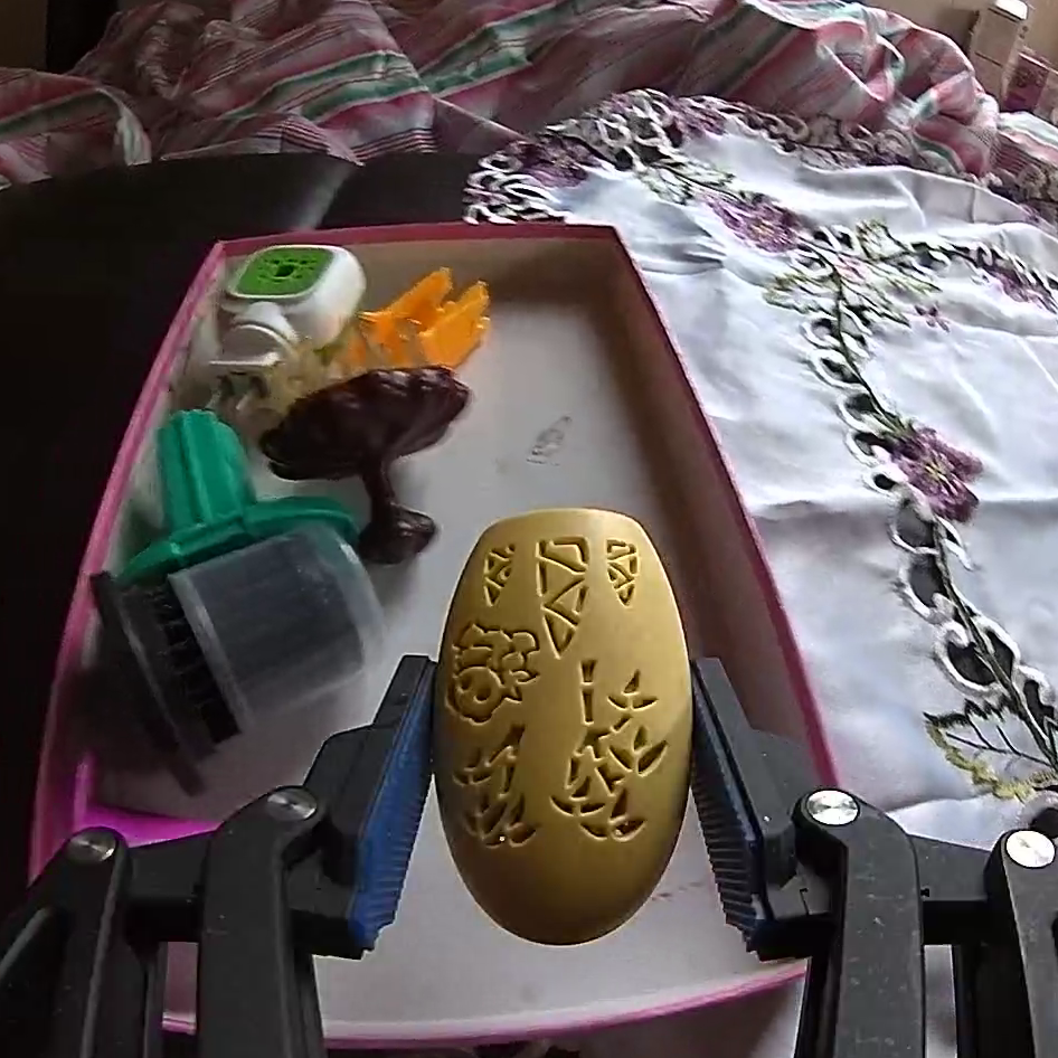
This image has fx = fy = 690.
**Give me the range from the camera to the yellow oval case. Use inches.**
About 3.9 inches from the camera.

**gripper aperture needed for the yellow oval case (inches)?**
I'd say 1.6 inches.

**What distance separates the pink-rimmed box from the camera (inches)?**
Maybe 10.3 inches.

